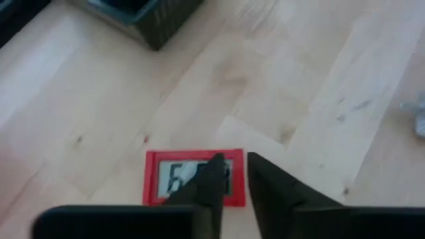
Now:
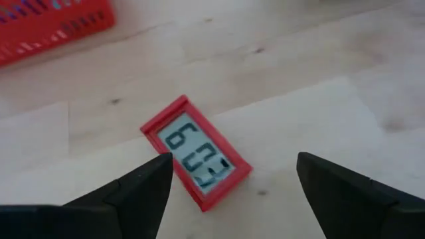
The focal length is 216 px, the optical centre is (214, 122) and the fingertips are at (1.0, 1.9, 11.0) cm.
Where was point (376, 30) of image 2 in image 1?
[224, 59]
